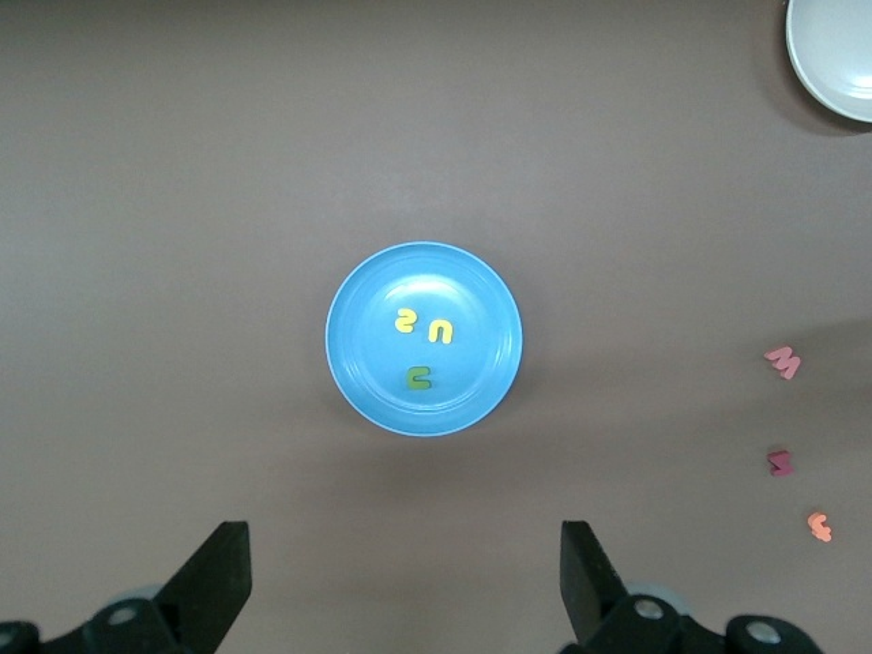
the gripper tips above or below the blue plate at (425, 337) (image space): below
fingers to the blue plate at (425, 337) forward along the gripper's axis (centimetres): 38.6
